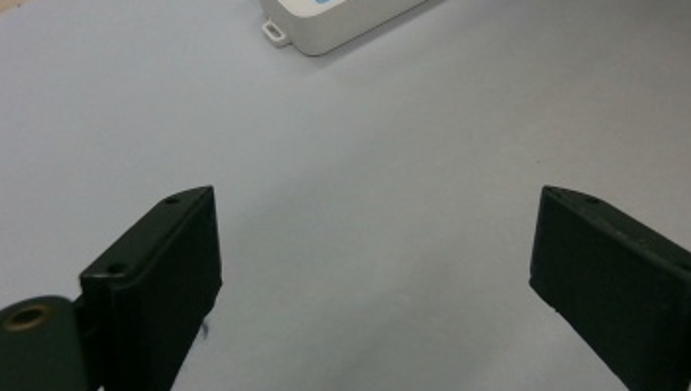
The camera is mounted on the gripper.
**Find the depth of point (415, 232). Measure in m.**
Approximately 0.177 m.

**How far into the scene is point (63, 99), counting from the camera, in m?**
It's about 0.251 m away.

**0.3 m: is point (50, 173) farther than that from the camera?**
No

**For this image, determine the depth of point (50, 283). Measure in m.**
0.184 m, roughly.

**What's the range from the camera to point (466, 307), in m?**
Approximately 0.158 m.

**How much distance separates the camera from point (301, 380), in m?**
Around 0.152 m.

